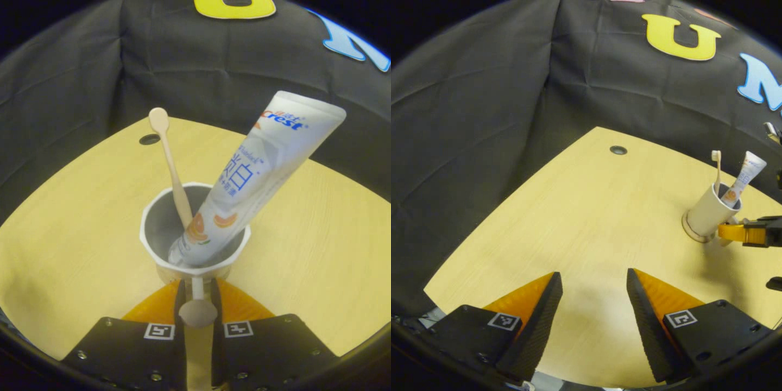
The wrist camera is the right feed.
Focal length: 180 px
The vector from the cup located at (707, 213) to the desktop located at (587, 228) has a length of 0.25 m.
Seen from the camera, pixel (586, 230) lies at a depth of 0.33 m.
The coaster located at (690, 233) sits 0.33 m from the camera.
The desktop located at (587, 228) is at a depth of 0.34 m.
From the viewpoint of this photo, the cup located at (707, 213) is 0.28 m away.
